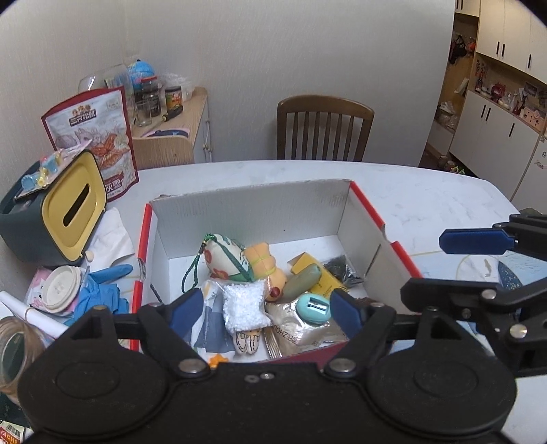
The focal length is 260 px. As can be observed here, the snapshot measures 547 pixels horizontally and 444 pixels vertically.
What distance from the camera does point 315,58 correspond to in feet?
3.026

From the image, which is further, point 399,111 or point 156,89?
point 399,111

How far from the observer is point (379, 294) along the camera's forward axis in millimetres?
299

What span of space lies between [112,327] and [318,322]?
22.1 centimetres

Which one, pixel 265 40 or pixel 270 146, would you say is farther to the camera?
pixel 270 146

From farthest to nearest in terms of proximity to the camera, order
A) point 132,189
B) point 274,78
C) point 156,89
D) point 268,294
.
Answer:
point 274,78 > point 156,89 > point 132,189 > point 268,294

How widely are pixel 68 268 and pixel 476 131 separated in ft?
9.747

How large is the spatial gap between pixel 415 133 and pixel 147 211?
1.498 metres

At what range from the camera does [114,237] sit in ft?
1.242

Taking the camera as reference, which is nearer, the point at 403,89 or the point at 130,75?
the point at 130,75

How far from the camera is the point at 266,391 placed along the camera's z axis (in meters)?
0.050

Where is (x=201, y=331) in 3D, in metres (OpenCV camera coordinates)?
(-0.067, 0.098, 0.237)

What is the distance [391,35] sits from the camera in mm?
829

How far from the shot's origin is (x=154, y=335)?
73mm

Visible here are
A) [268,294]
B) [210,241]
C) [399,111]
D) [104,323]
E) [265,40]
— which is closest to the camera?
[104,323]

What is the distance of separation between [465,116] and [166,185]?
2840 millimetres

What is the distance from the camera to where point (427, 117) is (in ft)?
3.807

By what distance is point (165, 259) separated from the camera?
338 millimetres

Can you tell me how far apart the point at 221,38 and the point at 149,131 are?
548mm

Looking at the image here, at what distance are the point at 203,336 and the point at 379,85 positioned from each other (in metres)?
1.310

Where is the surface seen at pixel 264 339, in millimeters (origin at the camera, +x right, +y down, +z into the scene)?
(-4, 122, 276)

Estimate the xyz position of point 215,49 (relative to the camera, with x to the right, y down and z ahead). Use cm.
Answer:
(-22.0, -76.4, 84.1)

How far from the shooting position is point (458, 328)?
0.221 feet
